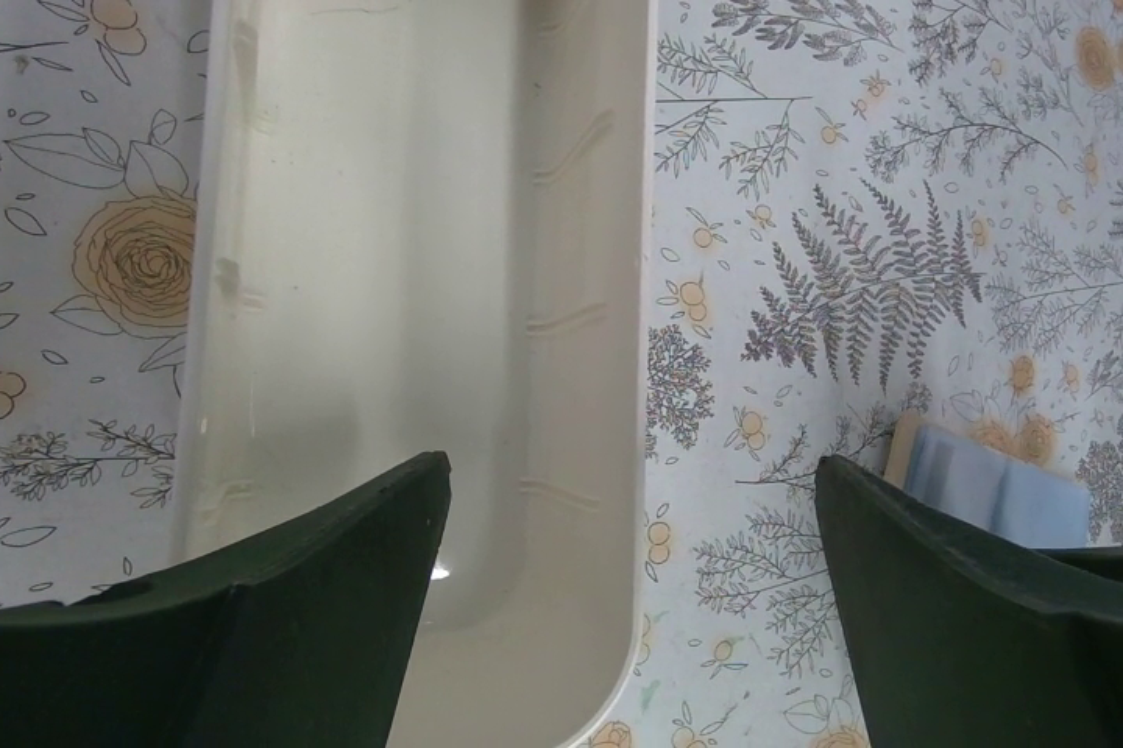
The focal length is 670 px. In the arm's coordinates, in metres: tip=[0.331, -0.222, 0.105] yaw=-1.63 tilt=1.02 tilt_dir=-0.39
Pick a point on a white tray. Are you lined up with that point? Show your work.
White tray: at (426, 194)
Going straight down, the gripper lands at: (507, 450)
Offset right in the image: about -0.030 m
Offset up in the image: about 0.086 m
Image right, in the arm's axes = (cos(yaw), sin(yaw)) = (cos(-1.63), sin(-1.63)) = (-0.059, -0.998)
Image up, in the arm's axes = (-sin(yaw), cos(yaw)) = (0.998, -0.059)
Move = offset right * image right + offset up * image up = -0.030 * (-0.059, -0.998) + 0.086 * (0.998, -0.059) = (0.088, 0.025) m
Target = tip + move = (0.331, -0.222) + (0.088, 0.025) = (0.419, -0.197) m
Distance to move = sqrt(0.088^2 + 0.025^2) = 0.091 m
Lined up (within 0.02 m)? 0.091 >= 0.02, so no
